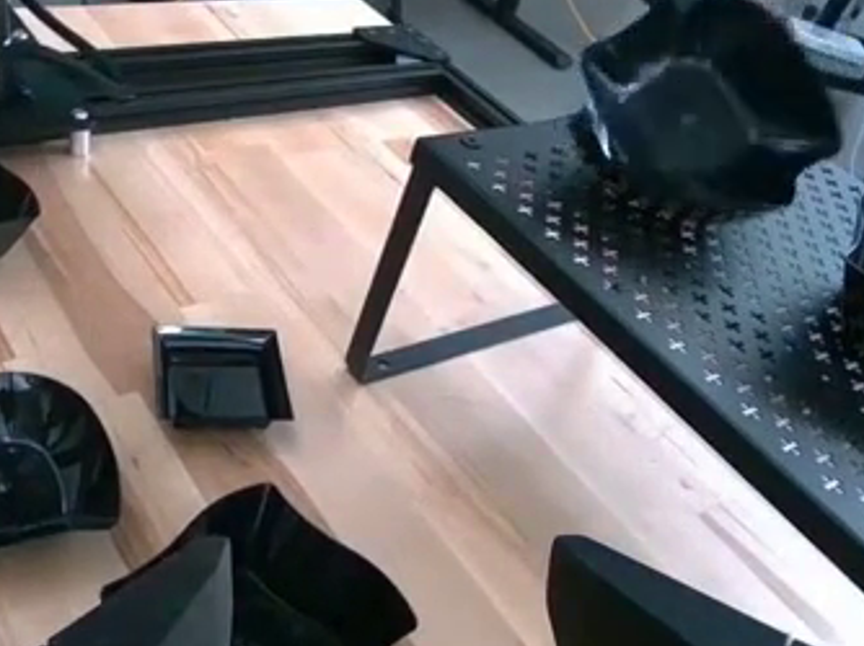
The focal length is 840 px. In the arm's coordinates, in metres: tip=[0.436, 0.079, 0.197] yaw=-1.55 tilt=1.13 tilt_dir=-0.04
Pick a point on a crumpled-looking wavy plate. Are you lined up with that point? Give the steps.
Crumpled-looking wavy plate: pixel (296, 603)
Spot straight below the gripper: below the picture
Offset right in the picture ~ 0.004 m
Offset up in the picture ~ 0.120 m
Picture right, in the arm's axes = (cos(yaw), sin(yaw)) = (cos(-1.55), sin(-1.55)) = (0.021, -1.000)
Picture up, in the arm's axes = (-sin(yaw), cos(yaw)) = (1.000, 0.021)
Move = offset right * picture right + offset up * picture up = 0.004 * (0.021, -1.000) + 0.120 * (1.000, 0.021) = (0.120, -0.001) m
Goal = tip + move = (0.436, 0.079) + (0.120, -0.001) = (0.556, 0.078) m
Length of the move = sqrt(0.120**2 + (-0.001)**2) = 0.120 m
Lined up (within 0.02 m)? 0.120 >= 0.02, so no
